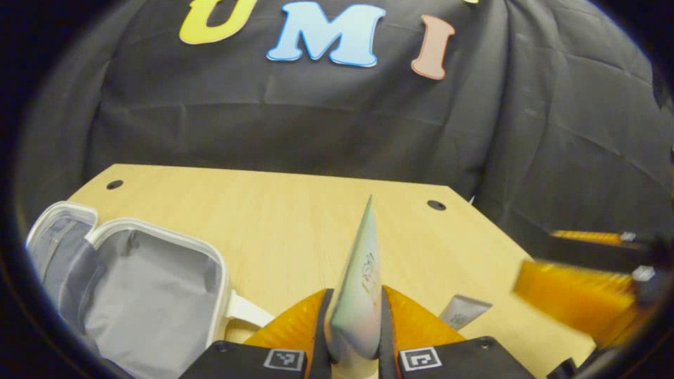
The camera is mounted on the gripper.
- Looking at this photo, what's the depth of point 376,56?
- 0.710 m
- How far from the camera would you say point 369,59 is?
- 0.707 m
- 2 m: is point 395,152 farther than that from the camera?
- no
